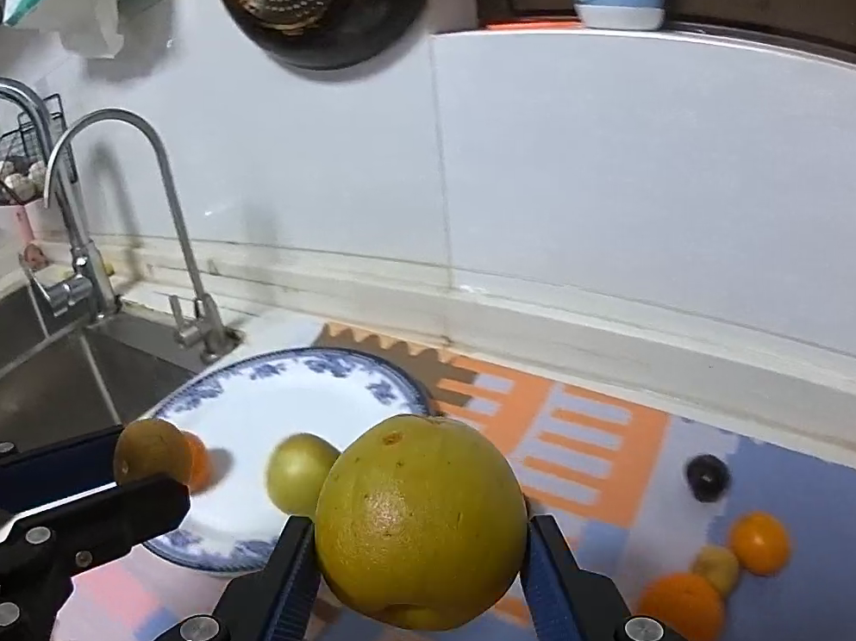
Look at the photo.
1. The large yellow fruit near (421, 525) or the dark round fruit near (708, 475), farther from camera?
the dark round fruit
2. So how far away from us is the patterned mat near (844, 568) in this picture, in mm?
approximately 213 mm
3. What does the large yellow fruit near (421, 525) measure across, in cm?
approximately 4.6 cm
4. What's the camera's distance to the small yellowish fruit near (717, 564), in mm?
approximately 213 mm
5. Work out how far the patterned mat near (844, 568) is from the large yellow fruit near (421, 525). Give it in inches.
approximately 10.7 in
